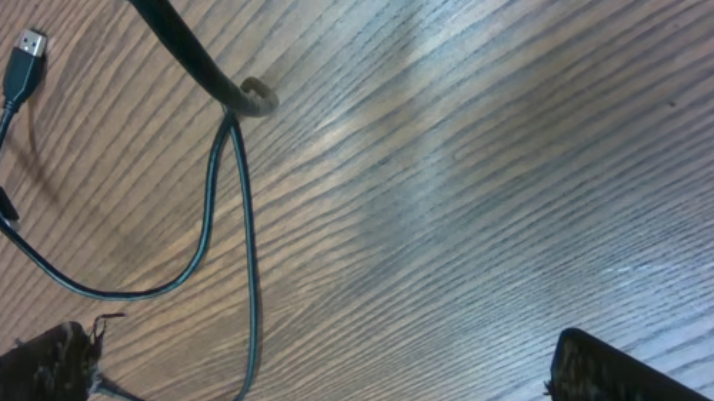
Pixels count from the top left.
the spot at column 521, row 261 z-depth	223 millimeters
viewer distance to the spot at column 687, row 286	208 millimeters
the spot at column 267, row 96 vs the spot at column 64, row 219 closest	The spot at column 267, row 96
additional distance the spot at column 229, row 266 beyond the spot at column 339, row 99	50 millimeters
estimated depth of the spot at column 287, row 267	258 millimeters
